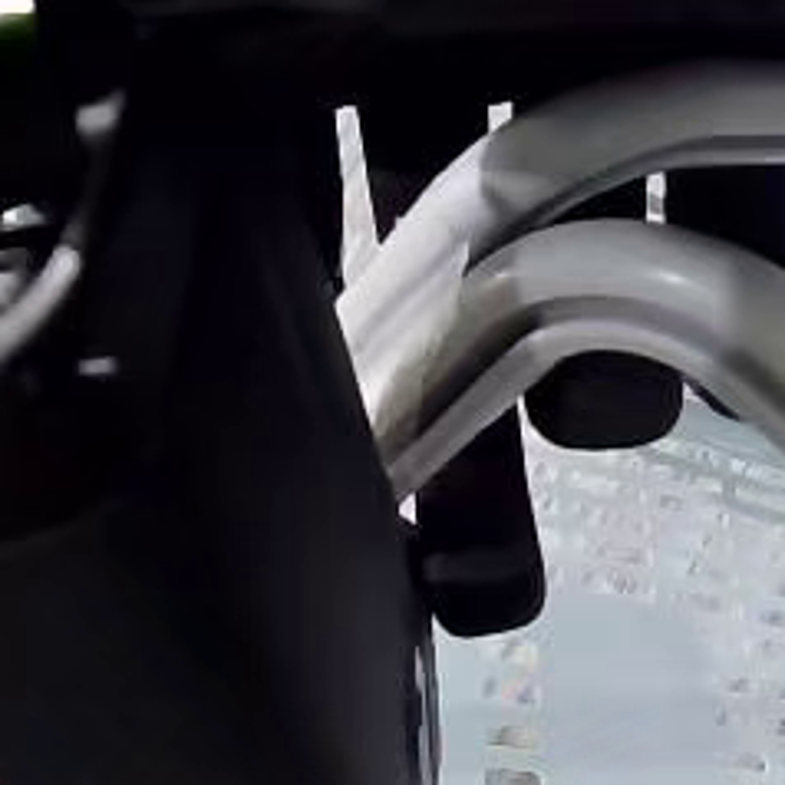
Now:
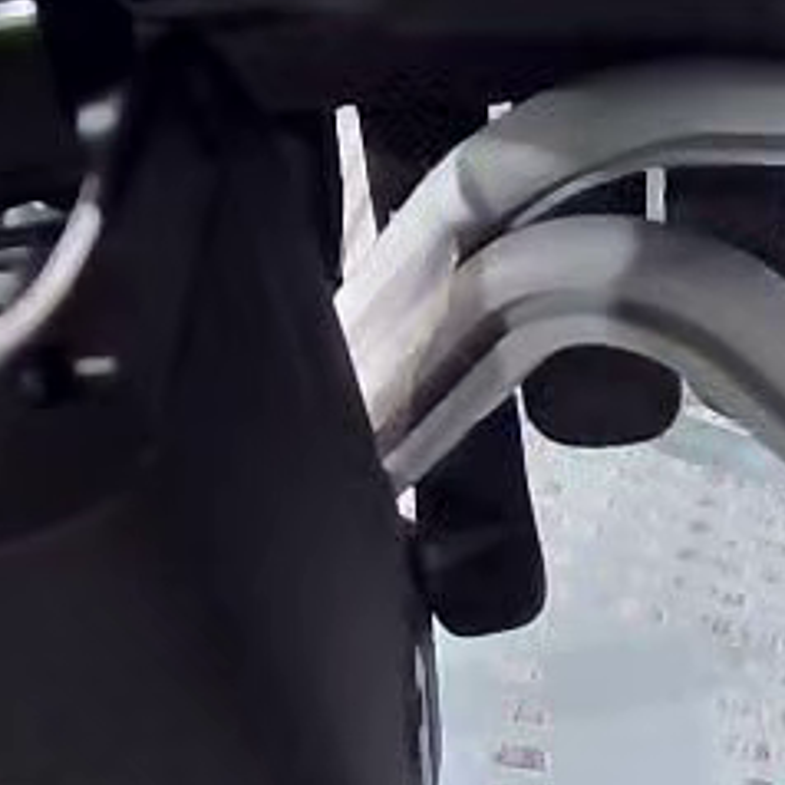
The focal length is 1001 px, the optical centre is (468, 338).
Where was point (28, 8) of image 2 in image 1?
on the gripper
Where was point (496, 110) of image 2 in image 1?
on the gripper
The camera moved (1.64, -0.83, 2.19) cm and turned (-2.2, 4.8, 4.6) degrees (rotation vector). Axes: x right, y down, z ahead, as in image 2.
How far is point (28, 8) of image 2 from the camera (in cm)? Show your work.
In image 1: it moves with the camera, so can't triangulate
Estimated depth ≈ 4.8 cm
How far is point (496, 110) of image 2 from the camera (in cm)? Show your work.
In image 1: it moves with the camera, so can't triangulate
Estimated depth ≈ 7.8 cm
